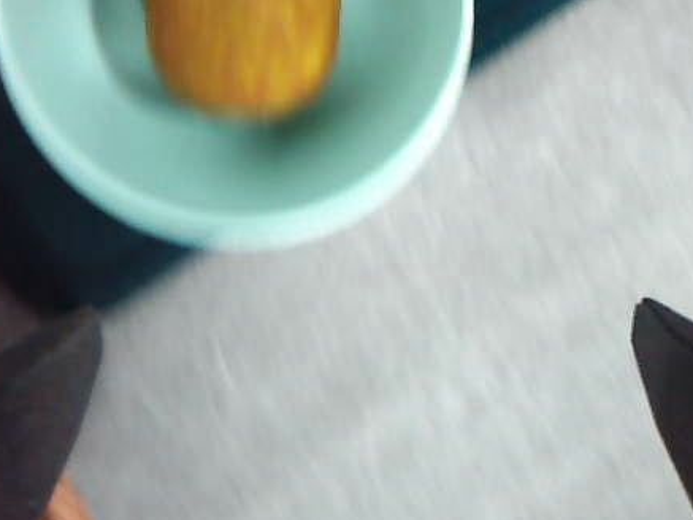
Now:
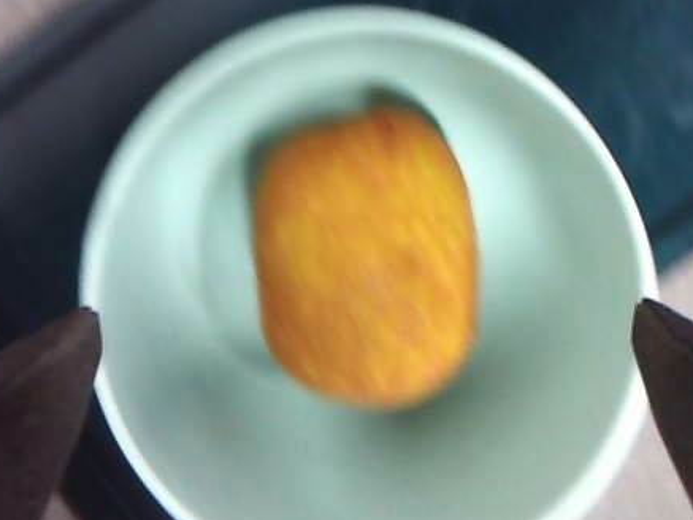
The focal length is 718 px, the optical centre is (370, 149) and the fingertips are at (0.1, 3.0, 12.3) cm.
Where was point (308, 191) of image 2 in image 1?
out of view
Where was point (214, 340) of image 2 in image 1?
[107, 67]
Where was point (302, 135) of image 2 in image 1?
out of view
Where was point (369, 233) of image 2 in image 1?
out of view
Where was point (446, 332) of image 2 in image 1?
[308, 50]
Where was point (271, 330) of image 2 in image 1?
[158, 41]
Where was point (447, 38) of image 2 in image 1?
out of view
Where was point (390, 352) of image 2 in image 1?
[258, 62]
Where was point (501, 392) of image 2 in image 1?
[349, 113]
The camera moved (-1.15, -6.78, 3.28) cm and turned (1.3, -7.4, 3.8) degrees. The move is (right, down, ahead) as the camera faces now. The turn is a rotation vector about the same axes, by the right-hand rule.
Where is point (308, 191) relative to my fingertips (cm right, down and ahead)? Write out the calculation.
Same point in image 1: out of view, so can't triangulate
Depth by eye ≈ 17.3 cm
Right of the camera = (x - centre x) · depth / focal length = (308 - 370) · 17.3 / 718 = -1.5 cm
Down from the camera = (y - centre y) · depth / focal length = (191 - 149) · 17.3 / 718 = 1.0 cm
Offset = (right, down, depth) - fingertips = (-1.5, 1.0, 17.3) - (0.1, 3.0, 12.3) = (-1.6, -2.0, 5.0) cm
Would closing now pinch that exact spot? no
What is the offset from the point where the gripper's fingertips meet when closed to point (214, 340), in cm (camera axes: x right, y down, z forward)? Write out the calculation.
Same point in image 1: (107, 67)
Lens distortion: small
Corrected for the turn = (107, 67) rotated by (-1.3, 7.4, -3.8) degrees = (204, 100)
Disparity in y = 100 - 340 = -240 px
Pixels from centre = 100 - 149 = -49 px
Depth = (focal length · move down - pixels from centre · move ahead) / disparity = (718 · (-6.78) - (-49) · 3.28) / (-240) = (-4868.04 - (-160.72)) / (-240) = -4707.32 / (-240) = 19.6 cm
Right of the camera = (x - centre x) · depth / focal length = (214 - 370) · 19.6 / 718 = -4.3 cm
Down from the camera = (y - centre y) · depth / focal length = (340 - 149) · 19.6 / 718 = 5.2 cm
Offset = (right, down, depth) - fingertips = (-4.3, 5.2, 19.6) - (0.1, 3.0, 12.3) = (-4.4, 2.2, 7.3) cm
Would closing now pinch that exact spot? no
